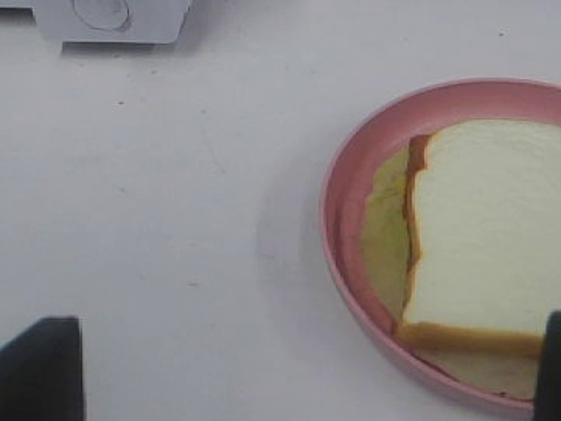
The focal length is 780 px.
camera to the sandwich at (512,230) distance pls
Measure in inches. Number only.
14.5
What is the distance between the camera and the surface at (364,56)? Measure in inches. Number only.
20.7
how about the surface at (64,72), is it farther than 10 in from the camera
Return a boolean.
True
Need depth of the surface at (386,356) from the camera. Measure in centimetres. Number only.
38.1
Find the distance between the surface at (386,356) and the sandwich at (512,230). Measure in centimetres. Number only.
8.6
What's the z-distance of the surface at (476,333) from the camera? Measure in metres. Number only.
0.344
